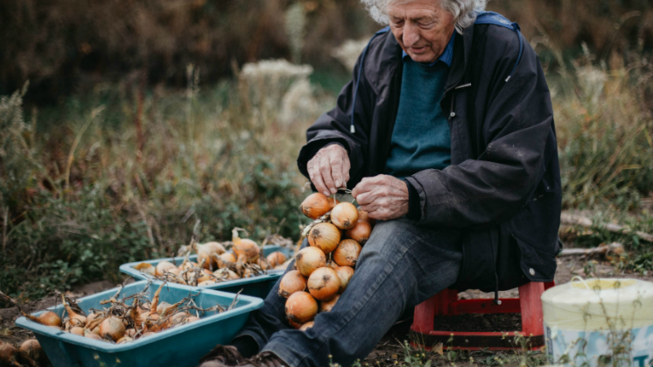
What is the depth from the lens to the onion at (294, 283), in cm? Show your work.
Opposite edges: (288, 271), (288, 297)
Physical size across the view: about 10.8 cm
Size in pixels = 297 - 271 = 26 px
Focal length: about 540 px
Depth = focal length * physical size / size in pixels = 540 * 10.8 / 26 = 224.3 cm
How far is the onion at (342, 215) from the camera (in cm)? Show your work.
Opposite edges: (330, 215), (358, 215)
Physical size across the view: about 12.2 cm
Size in pixels = 358 - 330 = 28 px
Depth = focal length * physical size / size in pixels = 540 * 12.2 / 28 = 235.3 cm
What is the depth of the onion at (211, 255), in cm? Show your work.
Opposite edges: (195, 249), (225, 249)
Physical size across the view: about 16.1 cm
Size in pixels = 225 - 195 = 30 px
Depth = focal length * physical size / size in pixels = 540 * 16.1 / 30 = 289.8 cm
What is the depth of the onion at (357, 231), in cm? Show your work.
Opposite edges: (347, 230), (367, 240)
Physical size across the view: about 9.9 cm
Size in pixels = sqrt((367 - 347)^2 + (240 - 230)^2) = 22 px
Depth = focal length * physical size / size in pixels = 540 * 9.9 / 22 = 243.0 cm
